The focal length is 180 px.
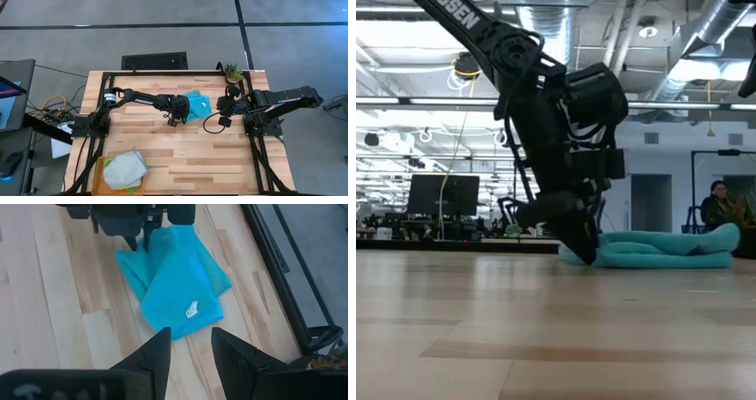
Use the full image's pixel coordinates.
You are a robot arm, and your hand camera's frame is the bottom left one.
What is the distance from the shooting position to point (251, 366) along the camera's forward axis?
0.202 ft

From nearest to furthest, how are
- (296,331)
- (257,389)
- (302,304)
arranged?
1. (257,389)
2. (296,331)
3. (302,304)

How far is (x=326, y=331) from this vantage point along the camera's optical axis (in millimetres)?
385

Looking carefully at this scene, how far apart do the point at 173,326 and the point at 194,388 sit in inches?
4.37

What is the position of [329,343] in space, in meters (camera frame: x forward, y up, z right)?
(0.350, -0.081, 0.310)

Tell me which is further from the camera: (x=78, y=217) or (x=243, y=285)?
(x=243, y=285)

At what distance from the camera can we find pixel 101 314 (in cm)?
29.0

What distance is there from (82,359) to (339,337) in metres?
0.488

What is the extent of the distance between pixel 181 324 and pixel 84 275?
7.29 inches

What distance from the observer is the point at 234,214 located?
428 millimetres

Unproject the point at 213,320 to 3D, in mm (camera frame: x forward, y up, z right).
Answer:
(328, -32, 71)

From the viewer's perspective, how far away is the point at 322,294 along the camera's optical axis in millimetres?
1682

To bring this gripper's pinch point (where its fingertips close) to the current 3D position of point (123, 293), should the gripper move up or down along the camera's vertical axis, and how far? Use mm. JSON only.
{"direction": "up", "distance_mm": 35}

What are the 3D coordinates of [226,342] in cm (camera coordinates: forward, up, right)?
(8.3, -1.9, 2.4)

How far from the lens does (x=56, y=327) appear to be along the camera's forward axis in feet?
0.879

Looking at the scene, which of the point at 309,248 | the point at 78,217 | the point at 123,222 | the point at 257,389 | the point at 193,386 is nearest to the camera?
the point at 257,389

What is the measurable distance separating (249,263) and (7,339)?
45.8cm

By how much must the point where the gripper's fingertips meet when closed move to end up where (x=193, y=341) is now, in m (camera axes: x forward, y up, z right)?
(0.211, -0.051, 0.023)

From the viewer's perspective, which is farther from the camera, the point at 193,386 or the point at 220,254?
the point at 220,254

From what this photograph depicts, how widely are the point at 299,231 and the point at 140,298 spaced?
216.6cm

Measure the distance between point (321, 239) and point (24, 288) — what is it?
252.0 centimetres

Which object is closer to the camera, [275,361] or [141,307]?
[275,361]

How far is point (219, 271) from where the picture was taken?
0.370m

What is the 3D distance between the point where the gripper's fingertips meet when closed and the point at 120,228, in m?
0.181

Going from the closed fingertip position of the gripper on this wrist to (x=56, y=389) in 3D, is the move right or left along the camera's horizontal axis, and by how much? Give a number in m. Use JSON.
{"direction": "left", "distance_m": 0.035}

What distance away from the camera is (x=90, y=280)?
299mm

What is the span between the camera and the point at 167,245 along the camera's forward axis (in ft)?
1.098
